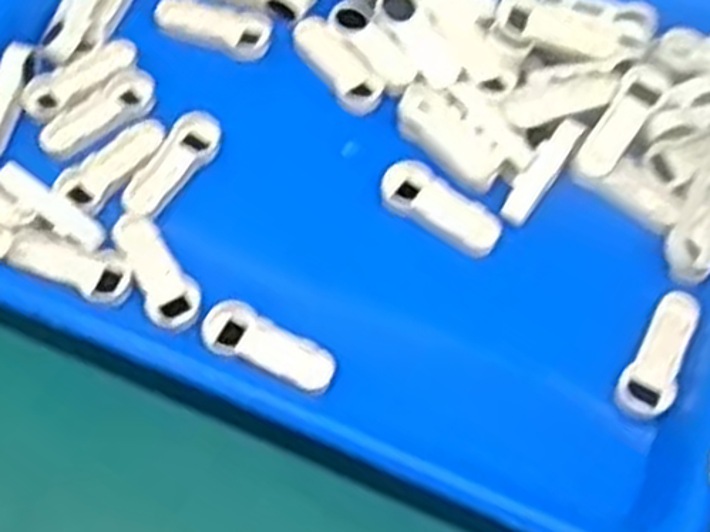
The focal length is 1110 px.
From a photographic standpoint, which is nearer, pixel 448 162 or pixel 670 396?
pixel 670 396

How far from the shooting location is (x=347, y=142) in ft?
1.493

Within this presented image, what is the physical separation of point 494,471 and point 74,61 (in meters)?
0.240

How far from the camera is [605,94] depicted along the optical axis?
44.4cm

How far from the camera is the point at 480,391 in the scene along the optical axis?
40.8 cm

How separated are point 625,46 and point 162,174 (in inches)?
7.75

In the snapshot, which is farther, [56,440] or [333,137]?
[333,137]

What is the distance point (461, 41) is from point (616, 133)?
0.246 ft

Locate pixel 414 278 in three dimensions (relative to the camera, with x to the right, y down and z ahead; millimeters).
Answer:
(23, 5, 430)

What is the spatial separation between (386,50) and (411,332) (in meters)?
0.126

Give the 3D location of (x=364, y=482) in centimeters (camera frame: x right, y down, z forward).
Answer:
(0.3, 7.6, 39.4)

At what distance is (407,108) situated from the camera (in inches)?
17.91

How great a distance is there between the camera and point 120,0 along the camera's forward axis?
47.9 cm

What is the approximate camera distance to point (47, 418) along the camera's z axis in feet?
1.321

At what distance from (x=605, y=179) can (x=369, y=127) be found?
0.322 ft

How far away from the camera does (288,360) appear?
40.3 cm

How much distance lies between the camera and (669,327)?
41.5 cm

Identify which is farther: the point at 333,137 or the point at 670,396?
the point at 333,137

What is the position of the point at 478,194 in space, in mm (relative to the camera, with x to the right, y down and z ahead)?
(49, -28, 437)

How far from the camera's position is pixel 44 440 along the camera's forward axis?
0.400 meters

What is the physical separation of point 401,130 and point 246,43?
81mm
